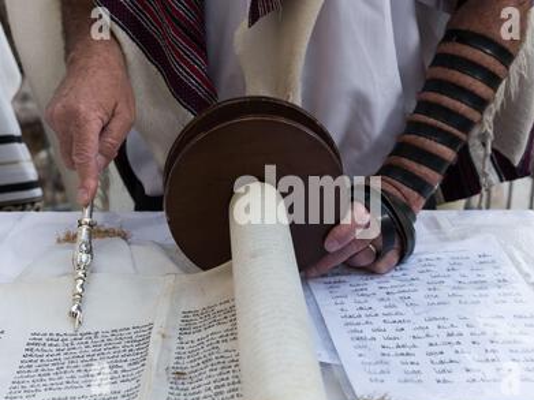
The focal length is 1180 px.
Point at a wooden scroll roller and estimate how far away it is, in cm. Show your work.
Position in the image: (239, 157)
Edge pixels: (167, 217), (324, 129)
Apparent size = √((324 - 167)² + (217 - 129)²) = 180 px
Physical size ≈ 20.0 cm
Distance from the camera = focal length · physical size / apparent size = 1180 · 20.0 / 180 = 131.1 cm
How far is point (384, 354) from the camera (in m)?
1.265
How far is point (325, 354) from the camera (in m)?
1.271
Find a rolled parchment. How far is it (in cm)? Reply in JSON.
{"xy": [272, 309], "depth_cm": 114.3}
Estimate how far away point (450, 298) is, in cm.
136.7
